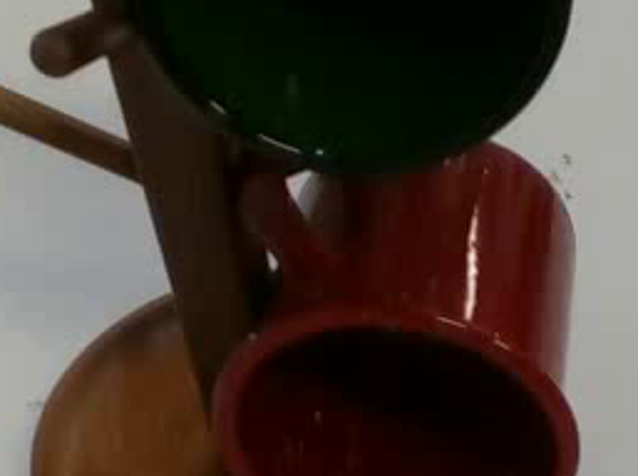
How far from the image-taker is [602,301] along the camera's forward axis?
53.7 centimetres

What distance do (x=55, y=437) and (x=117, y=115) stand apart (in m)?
0.177

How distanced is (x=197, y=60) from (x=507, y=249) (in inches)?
4.40

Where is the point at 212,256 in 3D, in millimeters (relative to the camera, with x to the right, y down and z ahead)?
(-29, 5, 413)

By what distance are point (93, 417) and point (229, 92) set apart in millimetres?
207

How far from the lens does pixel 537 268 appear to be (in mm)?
406

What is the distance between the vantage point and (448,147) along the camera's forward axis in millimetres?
328

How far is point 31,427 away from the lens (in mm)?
528

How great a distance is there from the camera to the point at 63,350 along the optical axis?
55.1 cm

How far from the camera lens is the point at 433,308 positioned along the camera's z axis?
373mm

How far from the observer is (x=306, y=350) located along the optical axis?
1.543 feet

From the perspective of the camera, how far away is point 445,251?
0.393m

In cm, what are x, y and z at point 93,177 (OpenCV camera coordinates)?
(-8.9, -2.3, 61.6)

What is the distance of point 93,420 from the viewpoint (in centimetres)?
51.1

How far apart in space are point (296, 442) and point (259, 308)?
4.6 cm

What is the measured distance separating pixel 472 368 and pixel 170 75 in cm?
18.7

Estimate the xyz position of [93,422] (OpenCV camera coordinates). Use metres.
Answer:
(-0.075, 0.062, 0.510)

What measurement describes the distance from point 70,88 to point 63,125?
0.261 metres
